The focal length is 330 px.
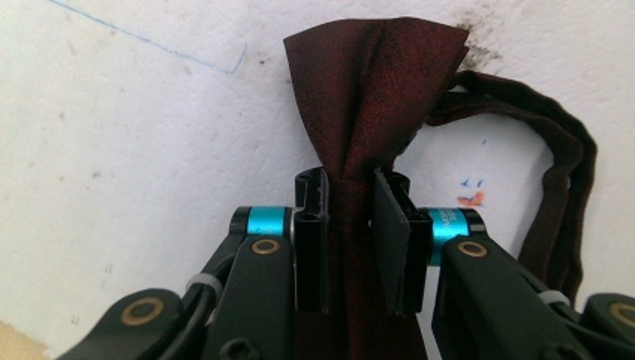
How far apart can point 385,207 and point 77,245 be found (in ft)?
0.434

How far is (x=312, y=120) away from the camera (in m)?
0.095

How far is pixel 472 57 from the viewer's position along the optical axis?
119 millimetres

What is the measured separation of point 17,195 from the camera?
0.463 ft

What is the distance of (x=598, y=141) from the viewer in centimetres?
11.2

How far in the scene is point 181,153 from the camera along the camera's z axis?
132 millimetres

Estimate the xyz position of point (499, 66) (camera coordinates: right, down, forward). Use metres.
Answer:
(0.066, -0.041, 0.118)

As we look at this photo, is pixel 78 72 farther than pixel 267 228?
Yes

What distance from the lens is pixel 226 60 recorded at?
131 millimetres

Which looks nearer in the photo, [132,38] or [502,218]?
[502,218]

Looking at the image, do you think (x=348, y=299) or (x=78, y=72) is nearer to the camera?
(x=348, y=299)

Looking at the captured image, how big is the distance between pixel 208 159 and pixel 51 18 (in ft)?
0.321

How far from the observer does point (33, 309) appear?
0.138 meters

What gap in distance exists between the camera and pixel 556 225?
0.111 m

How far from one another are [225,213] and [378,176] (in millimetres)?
68

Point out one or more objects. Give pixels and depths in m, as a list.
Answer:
- strap (559, 173): 0.112 m

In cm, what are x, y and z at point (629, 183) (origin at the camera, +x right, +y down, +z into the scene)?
(10.7, 0.1, 11.0)
